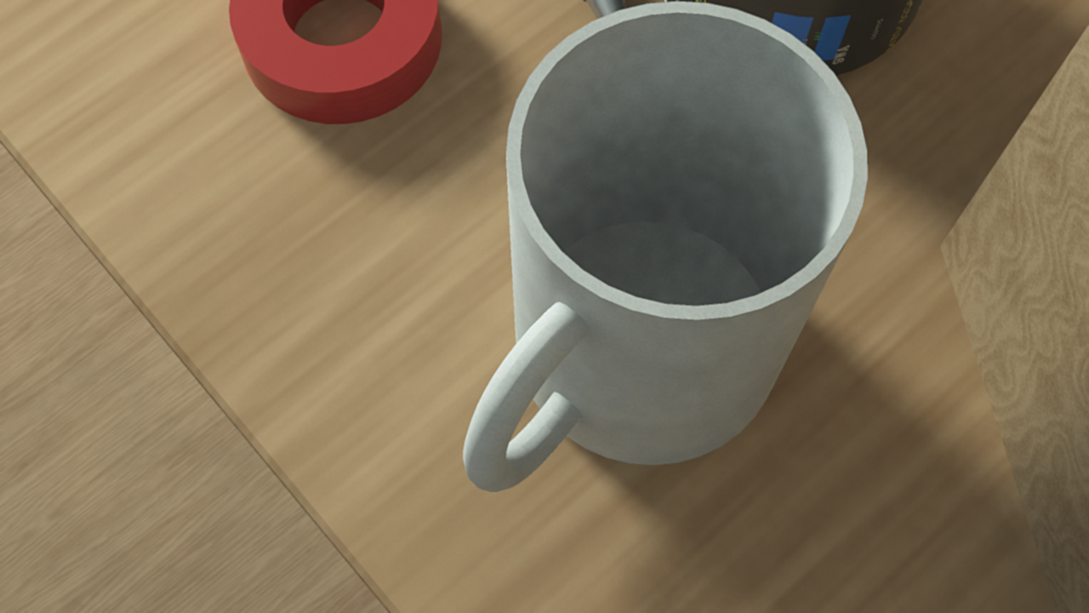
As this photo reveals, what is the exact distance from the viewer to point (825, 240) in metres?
0.301

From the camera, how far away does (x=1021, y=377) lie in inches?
13.77

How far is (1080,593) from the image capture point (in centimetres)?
33.5

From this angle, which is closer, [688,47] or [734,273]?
[688,47]

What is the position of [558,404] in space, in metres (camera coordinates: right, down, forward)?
(0.004, 0.026, 0.340)

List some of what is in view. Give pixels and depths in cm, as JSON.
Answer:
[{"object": "mug", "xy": [665, 212], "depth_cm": 38.5}]

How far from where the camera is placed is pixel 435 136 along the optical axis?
1.335 feet

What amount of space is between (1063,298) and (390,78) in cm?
20.3

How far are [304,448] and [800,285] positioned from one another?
6.47 inches

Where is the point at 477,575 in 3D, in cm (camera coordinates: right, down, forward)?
(-1.8, 7.4, 35.4)

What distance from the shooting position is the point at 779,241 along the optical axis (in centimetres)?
35.1

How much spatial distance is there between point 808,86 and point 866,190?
0.115m

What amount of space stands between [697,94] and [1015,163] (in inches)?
3.36

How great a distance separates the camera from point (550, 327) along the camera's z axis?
279 mm

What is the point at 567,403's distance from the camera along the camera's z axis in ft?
1.114

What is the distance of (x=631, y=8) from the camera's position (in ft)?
0.960

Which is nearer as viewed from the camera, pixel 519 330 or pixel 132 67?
pixel 519 330

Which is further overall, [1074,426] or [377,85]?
[377,85]
